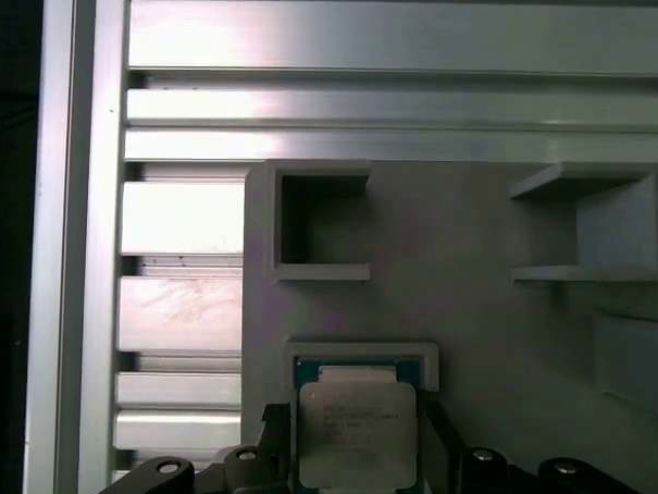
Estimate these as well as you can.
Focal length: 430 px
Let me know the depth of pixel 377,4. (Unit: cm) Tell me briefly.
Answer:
Maybe 18.5 centimetres.
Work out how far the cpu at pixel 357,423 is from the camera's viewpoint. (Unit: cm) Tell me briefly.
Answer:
15.0 centimetres.
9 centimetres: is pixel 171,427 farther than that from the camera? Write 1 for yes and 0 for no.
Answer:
1
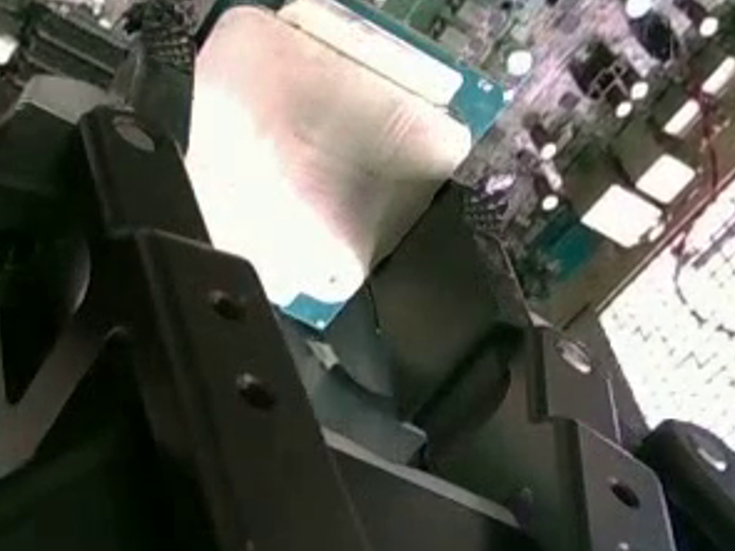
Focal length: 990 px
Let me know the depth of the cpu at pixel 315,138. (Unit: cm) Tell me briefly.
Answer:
Maybe 14.4 centimetres.
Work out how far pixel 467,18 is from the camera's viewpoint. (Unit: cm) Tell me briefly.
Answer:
32.3 centimetres.
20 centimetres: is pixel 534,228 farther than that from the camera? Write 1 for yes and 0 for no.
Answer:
1
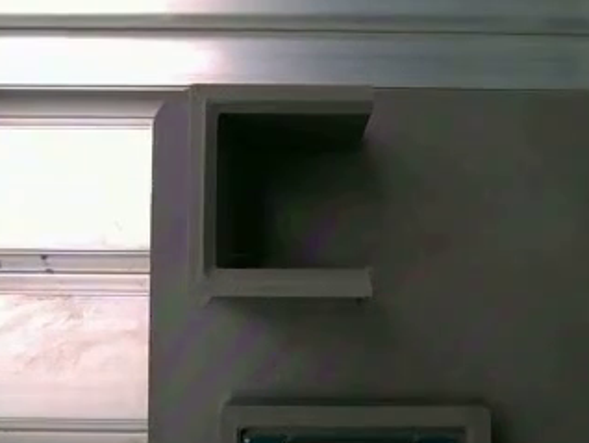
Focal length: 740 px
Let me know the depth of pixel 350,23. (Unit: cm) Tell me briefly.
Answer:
Maybe 18.1 centimetres.
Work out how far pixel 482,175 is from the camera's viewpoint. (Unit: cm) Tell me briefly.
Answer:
17.1 centimetres.
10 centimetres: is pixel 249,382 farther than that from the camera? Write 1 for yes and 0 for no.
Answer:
1
